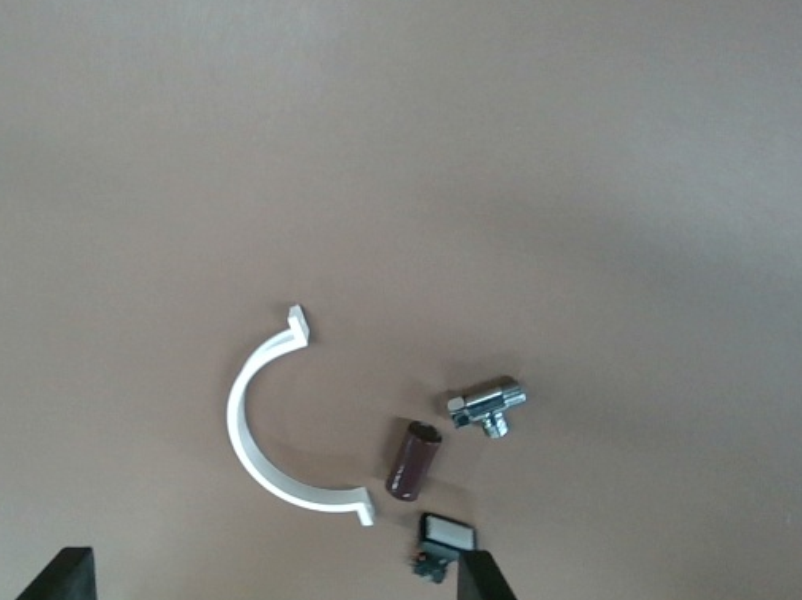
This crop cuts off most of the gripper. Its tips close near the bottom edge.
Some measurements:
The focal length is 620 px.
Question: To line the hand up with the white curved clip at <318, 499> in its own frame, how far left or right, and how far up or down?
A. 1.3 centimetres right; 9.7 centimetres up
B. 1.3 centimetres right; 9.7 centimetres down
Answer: B

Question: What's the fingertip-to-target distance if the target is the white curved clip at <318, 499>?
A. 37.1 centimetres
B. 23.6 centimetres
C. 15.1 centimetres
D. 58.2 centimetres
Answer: A

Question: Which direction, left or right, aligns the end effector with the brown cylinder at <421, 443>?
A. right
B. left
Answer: A

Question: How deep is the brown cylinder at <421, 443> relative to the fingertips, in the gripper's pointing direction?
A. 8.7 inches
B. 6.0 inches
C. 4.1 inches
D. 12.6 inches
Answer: D

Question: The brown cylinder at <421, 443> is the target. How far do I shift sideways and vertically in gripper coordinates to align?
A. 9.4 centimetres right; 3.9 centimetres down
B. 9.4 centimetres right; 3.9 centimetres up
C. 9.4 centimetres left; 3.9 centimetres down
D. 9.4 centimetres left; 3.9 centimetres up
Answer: A

